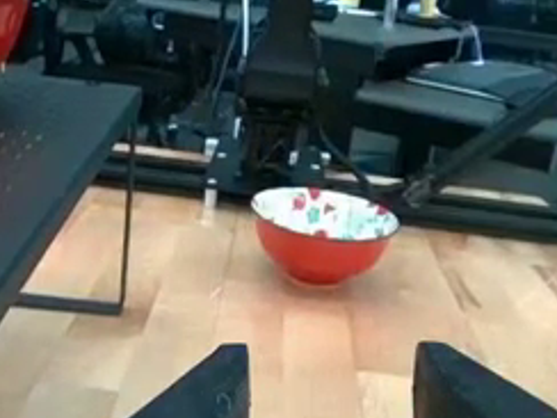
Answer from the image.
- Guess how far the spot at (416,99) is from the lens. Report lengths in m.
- 1.090 m
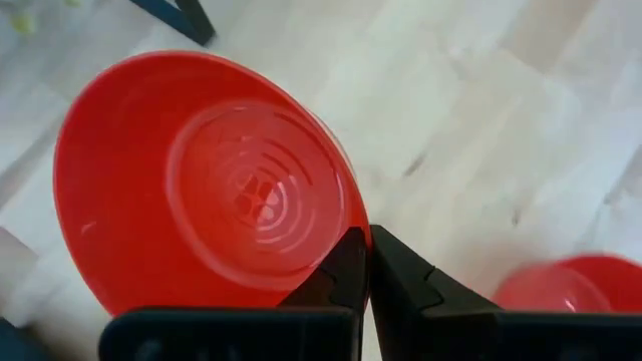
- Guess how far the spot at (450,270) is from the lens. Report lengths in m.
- 0.252 m
